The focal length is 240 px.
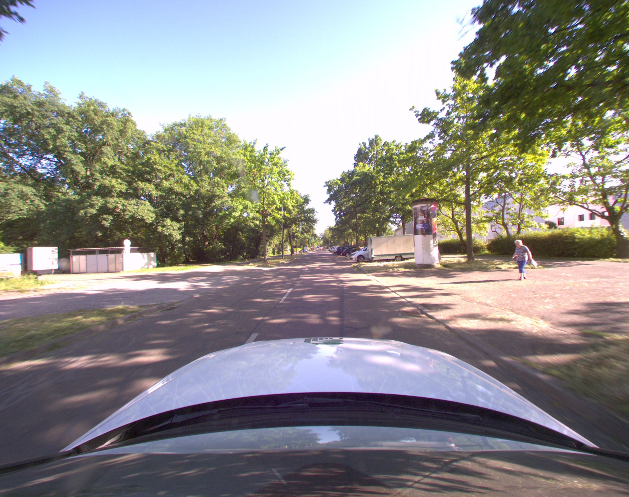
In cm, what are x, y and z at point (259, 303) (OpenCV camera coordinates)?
(-160, 159, 702)

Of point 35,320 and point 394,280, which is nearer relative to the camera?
point 35,320

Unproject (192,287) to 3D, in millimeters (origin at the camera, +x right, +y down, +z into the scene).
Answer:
(-5739, 1843, 11470)

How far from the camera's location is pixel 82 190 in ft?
94.3

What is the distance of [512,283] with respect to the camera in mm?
8430

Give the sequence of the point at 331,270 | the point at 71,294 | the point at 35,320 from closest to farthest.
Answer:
the point at 35,320
the point at 71,294
the point at 331,270

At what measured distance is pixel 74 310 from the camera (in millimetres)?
6936

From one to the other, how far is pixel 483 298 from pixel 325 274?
28.0 ft

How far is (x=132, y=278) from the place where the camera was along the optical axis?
14.9m

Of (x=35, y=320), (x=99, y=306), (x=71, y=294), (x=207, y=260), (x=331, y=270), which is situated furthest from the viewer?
(x=207, y=260)

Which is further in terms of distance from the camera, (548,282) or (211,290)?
(211,290)

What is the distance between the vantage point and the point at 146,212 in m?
22.8

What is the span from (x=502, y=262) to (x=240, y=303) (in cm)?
1521

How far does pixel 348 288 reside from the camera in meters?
9.09

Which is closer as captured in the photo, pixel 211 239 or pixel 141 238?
pixel 141 238

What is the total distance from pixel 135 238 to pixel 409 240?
3024cm

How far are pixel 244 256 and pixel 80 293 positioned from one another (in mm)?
30729

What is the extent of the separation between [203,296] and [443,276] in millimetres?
10434

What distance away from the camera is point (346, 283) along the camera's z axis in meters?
10.2

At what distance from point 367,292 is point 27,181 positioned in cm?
3640

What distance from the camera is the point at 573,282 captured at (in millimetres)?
7899

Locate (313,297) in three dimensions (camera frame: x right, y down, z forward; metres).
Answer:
(-0.03, 1.51, 7.44)

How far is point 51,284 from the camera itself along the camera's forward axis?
11550 millimetres
